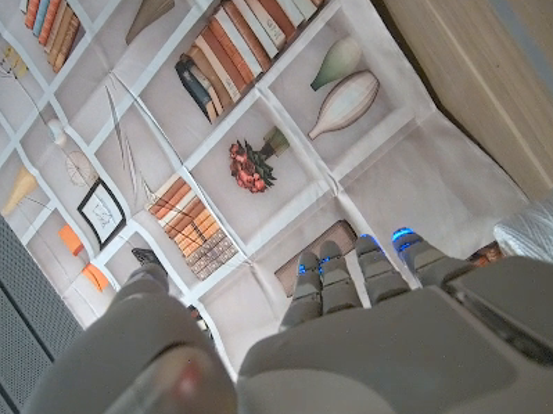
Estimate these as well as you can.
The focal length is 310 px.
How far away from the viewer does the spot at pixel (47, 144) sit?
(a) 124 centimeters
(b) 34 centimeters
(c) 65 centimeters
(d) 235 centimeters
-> (c)
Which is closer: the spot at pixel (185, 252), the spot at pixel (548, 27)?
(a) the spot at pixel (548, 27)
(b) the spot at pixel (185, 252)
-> (a)
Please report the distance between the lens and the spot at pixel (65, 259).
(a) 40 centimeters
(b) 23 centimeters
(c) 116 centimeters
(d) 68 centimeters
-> (d)
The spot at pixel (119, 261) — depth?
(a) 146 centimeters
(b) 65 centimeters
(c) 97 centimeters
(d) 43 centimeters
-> (b)
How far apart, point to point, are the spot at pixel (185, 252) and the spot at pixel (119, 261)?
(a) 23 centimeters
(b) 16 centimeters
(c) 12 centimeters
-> (b)
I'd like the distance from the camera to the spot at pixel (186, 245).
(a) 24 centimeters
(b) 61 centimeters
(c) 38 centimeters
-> (b)
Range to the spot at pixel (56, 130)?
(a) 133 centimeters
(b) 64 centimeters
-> (b)
